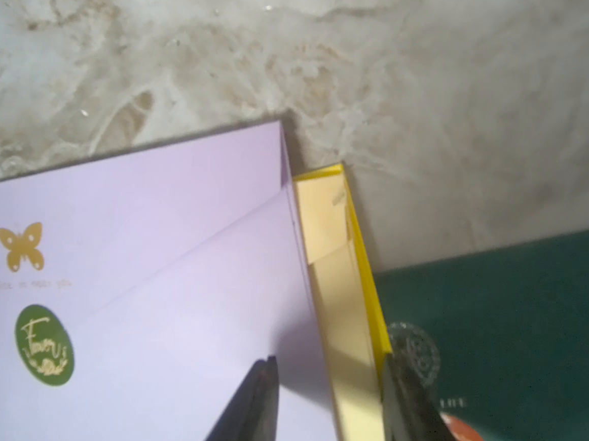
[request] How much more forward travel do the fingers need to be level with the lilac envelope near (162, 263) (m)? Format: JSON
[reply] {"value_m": 0.020}
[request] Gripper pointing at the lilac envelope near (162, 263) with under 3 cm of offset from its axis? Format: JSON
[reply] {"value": false}
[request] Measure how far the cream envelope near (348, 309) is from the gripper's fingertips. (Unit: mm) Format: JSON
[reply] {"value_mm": 20}
